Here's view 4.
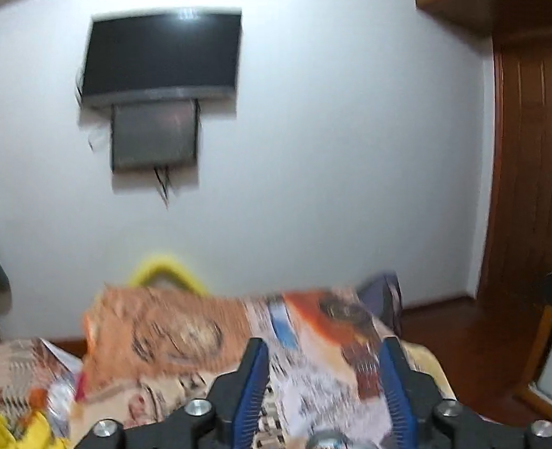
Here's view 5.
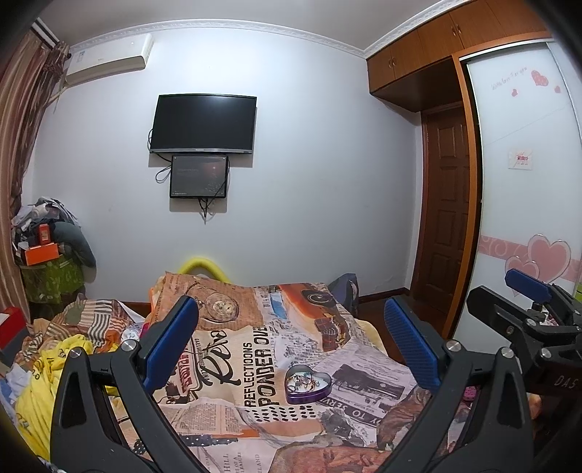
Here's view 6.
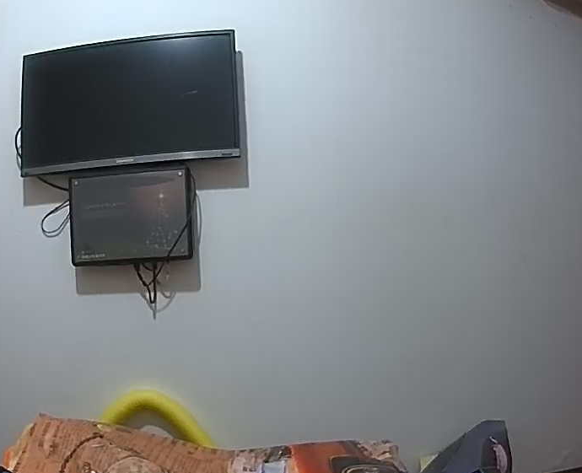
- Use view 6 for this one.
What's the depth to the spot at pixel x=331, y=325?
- Estimated at 5.5 ft.
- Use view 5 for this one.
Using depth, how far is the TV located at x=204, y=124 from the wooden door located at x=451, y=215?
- Best guess: 7.1 ft.
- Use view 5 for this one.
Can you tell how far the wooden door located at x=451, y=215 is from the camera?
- 5.5 ft.
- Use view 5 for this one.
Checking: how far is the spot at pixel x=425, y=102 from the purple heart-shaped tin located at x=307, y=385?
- Approximately 7.9 ft.
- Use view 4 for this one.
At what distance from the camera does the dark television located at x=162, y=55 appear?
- Maybe 4.1 ft.
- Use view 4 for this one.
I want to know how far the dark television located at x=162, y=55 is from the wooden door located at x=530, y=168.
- About 7.0 ft apart.
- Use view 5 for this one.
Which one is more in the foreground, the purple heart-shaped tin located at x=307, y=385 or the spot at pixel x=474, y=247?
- The nearer one is the purple heart-shaped tin located at x=307, y=385.
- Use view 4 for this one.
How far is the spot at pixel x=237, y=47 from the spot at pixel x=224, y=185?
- About 2.2 ft.
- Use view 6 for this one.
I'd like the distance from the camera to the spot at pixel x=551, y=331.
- The depth is 5.8 ft.
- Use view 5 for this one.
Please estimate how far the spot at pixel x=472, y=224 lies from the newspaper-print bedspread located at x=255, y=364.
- 4.1 ft or so.
